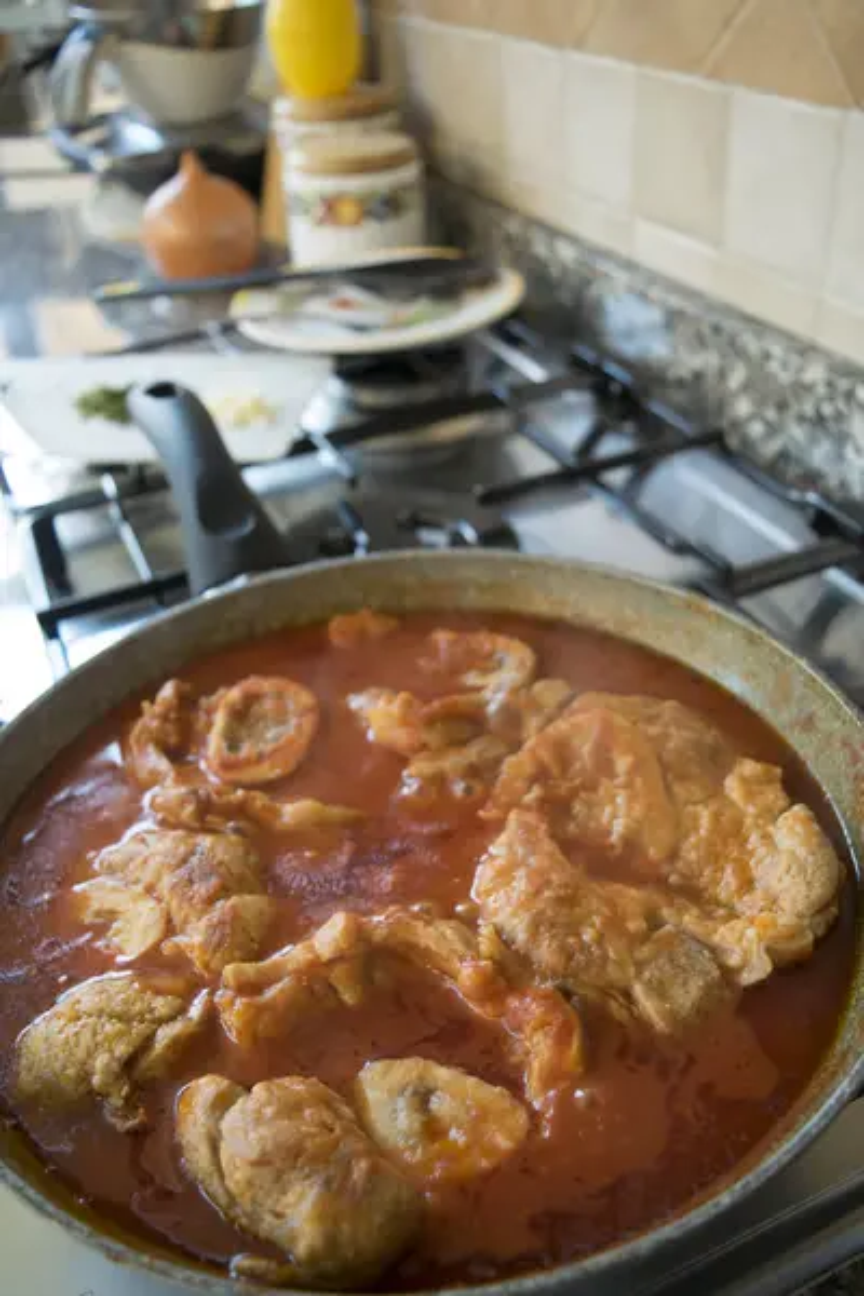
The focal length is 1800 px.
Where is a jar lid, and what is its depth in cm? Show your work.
Location: (353, 154)
Edge pixels: (288, 158), (415, 147)
Apparent size = sqrt((415 - 288)^2 + (158 - 147)^2) = 127 px
Real size ≈ 10.0 cm
Depth = focal length * real size / apparent size = 1800 * 10.0 / 127 = 141.7 cm
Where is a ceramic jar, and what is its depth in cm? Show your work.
Location: (353, 197)
Edge pixels: (288, 225), (422, 169)
Apparent size = sqrt((422 - 288)^2 + (225 - 169)^2) = 145 px
Real size ≈ 11.5 cm
Depth = focal length * real size / apparent size = 1800 * 11.5 / 145 = 142.8 cm
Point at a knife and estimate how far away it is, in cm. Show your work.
Location: (275, 275)
Edge pixels: (93, 297), (487, 266)
Apparent size = sqrt((487 - 93)^2 + (297 - 266)^2) = 395 px
Real size ≈ 30.2 cm
Depth = focal length * real size / apparent size = 1800 * 30.2 / 395 = 137.6 cm
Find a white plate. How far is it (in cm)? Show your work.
Location: (376, 338)
Edge pixels: (240, 331), (515, 309)
Apparent size = sqrt((515 - 240)^2 + (331 - 309)^2) = 276 px
Real size ≈ 20.1 cm
Depth = focal length * real size / apparent size = 1800 * 20.1 / 276 = 131.1 cm
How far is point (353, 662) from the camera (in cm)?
102.4
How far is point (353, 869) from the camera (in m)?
0.92
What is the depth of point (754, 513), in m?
1.18
